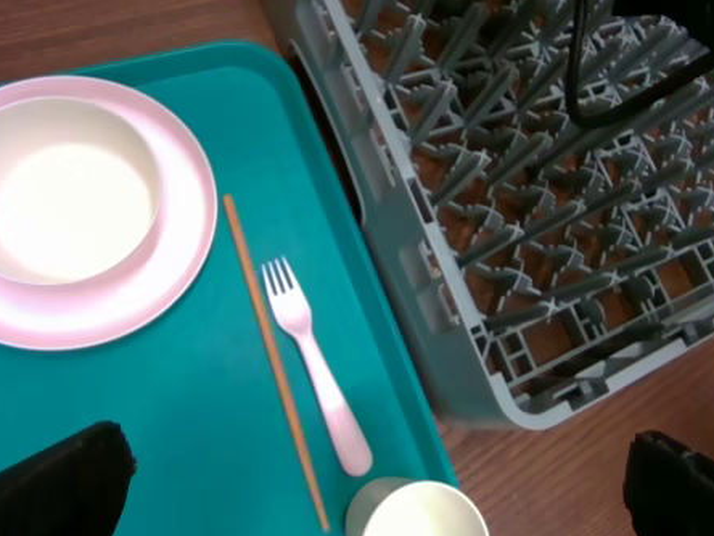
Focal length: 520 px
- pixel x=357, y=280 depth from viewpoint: 389 millimeters
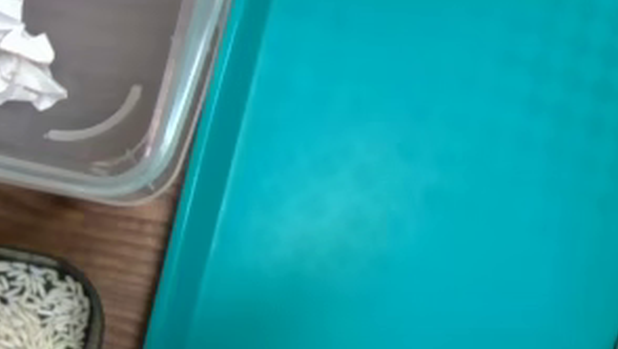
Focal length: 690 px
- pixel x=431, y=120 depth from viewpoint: 309 millimeters
